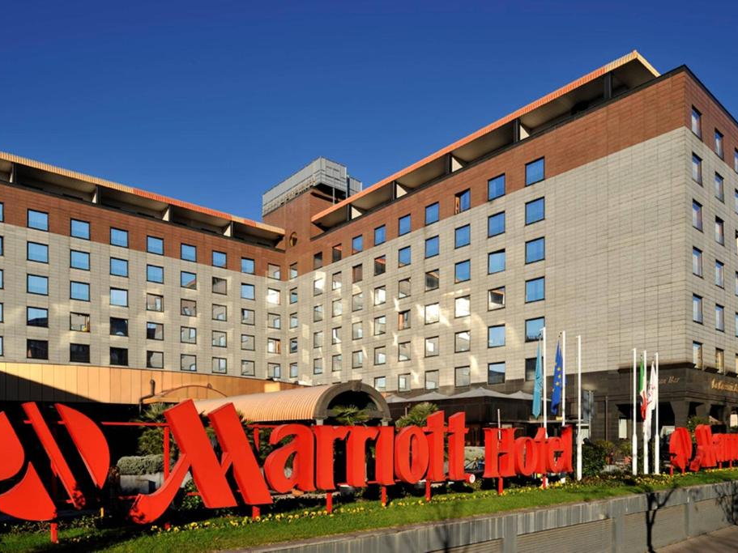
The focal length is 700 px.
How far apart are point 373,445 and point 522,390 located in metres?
30.4

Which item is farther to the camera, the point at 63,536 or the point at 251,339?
the point at 251,339

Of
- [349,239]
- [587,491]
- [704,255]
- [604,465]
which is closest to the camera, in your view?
[587,491]

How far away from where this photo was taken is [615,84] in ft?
175

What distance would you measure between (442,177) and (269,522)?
50.4 meters

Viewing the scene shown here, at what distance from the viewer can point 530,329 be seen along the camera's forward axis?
54.1m

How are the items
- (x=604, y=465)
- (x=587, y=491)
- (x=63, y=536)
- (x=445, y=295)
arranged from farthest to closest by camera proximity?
1. (x=445, y=295)
2. (x=604, y=465)
3. (x=587, y=491)
4. (x=63, y=536)

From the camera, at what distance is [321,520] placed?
17.1m

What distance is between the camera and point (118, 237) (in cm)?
6971

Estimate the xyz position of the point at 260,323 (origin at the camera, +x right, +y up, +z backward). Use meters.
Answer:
(-12.38, -5.36, -80.17)

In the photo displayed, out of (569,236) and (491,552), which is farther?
(569,236)

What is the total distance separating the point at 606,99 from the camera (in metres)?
50.9

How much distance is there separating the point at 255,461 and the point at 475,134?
160 ft

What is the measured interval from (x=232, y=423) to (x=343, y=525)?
11.8 ft

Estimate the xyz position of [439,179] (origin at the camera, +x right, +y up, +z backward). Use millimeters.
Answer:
(6490, 8944, -64331)

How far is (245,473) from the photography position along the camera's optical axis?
1687 cm

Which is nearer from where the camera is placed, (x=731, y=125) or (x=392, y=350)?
(x=731, y=125)

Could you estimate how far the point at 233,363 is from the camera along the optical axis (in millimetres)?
76716

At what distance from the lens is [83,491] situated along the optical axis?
15.5 metres

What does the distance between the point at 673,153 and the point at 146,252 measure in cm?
5017

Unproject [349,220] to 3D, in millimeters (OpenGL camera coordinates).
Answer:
(-2083, 6011, -75362)

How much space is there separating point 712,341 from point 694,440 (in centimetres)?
1335

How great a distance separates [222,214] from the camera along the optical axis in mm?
79750
